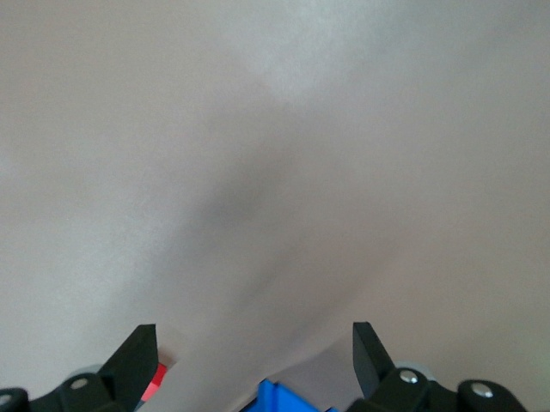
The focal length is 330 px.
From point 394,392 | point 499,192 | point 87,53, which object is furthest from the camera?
point 499,192

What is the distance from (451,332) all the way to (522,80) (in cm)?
33.5

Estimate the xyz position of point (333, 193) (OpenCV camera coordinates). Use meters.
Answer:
(0.067, -0.017, 0.401)

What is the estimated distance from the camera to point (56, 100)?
0.366 metres

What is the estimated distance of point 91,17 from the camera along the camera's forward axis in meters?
0.338

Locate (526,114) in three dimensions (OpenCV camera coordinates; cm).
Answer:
(27.8, -10.4, 36.7)

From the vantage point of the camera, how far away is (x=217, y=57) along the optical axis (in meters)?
0.350

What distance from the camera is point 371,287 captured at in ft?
1.456

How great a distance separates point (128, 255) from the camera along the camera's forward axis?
0.429 meters

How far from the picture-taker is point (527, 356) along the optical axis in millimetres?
483

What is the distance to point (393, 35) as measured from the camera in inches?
13.49

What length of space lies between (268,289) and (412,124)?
271 millimetres

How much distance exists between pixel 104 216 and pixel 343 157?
0.987ft

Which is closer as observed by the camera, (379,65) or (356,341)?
(356,341)

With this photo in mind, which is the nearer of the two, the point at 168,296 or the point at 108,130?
the point at 108,130

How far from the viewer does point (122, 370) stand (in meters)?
0.115

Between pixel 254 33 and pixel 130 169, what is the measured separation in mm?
208

